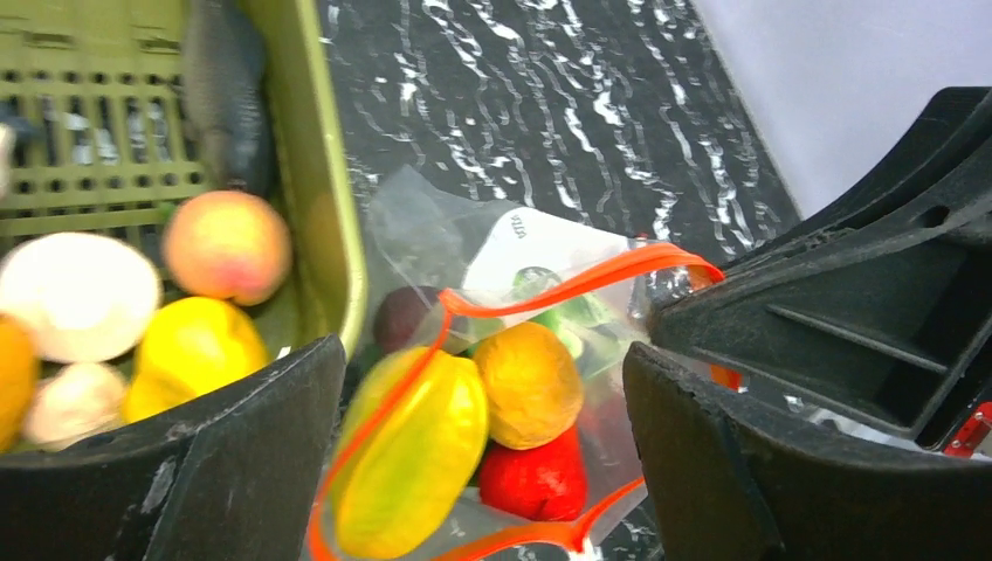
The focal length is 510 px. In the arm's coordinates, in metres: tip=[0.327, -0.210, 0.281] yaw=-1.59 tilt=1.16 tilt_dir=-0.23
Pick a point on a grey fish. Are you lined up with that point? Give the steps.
Grey fish: pixel (221, 41)
Where the gripper would land if lowered straight down: (413, 366)
Gap right in the picture ≈ -0.103 m
Gap up in the picture ≈ 0.222 m
Picture right, in the arm's axes = (cos(yaw), sin(yaw)) = (cos(-1.59), sin(-1.59)) = (-0.019, -1.000)
Picture up, in the arm's axes = (-sin(yaw), cos(yaw)) = (1.000, -0.019)
Move = gap right × picture right + gap up × picture up = -0.103 × (-0.019, -1.000) + 0.222 × (1.000, -0.019) = (0.224, 0.099) m
Target = tip + move = (0.327, -0.210) + (0.224, 0.099) = (0.551, -0.111) m
Length of the move = √(0.224² + 0.099²) = 0.245 m
Lined up (within 0.02 m)? 0.245 ≥ 0.02, so no
